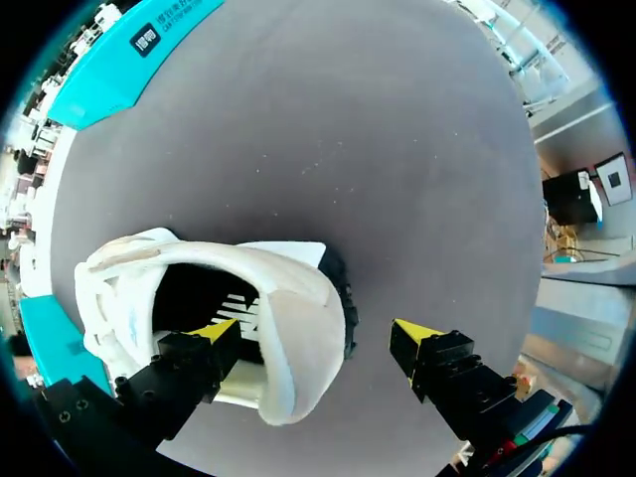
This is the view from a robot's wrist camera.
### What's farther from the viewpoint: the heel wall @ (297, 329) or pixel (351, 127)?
pixel (351, 127)

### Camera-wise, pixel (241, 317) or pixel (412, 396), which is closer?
pixel (241, 317)

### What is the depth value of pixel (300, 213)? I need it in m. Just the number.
0.170

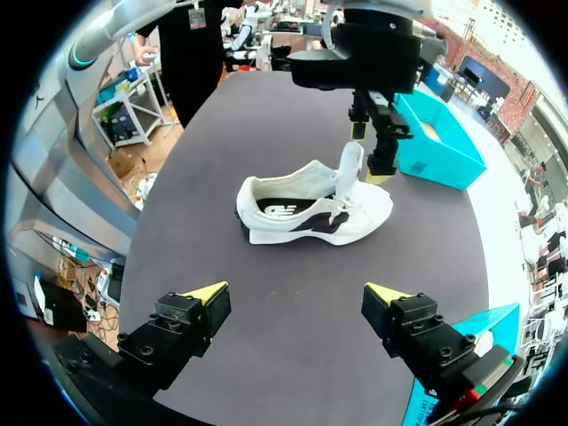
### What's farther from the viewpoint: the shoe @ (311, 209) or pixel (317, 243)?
pixel (317, 243)

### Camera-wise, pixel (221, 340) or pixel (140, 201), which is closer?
pixel (221, 340)

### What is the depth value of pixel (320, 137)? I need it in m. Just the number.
0.471

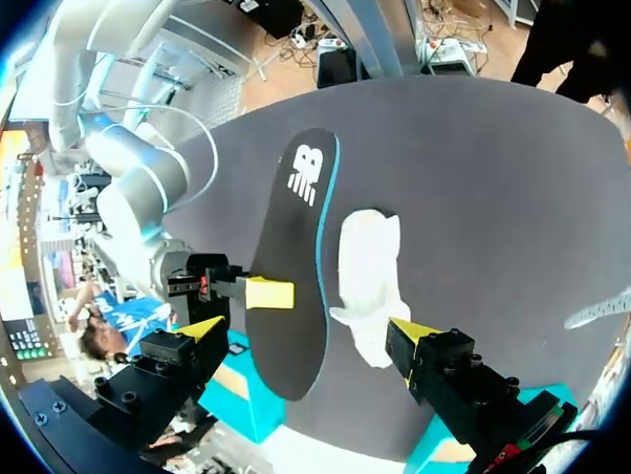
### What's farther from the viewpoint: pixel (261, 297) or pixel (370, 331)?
pixel (370, 331)

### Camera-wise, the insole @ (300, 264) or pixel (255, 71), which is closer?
insole @ (300, 264)

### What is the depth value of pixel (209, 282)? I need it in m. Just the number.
0.199

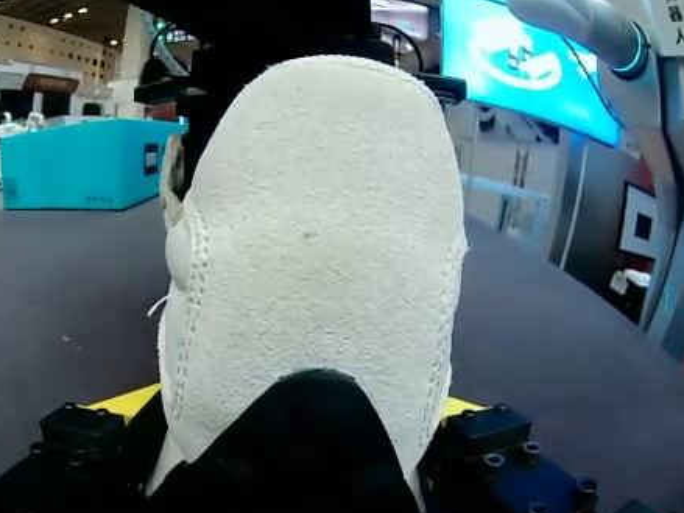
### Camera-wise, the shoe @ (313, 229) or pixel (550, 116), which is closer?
shoe @ (313, 229)

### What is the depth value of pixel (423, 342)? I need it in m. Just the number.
0.067

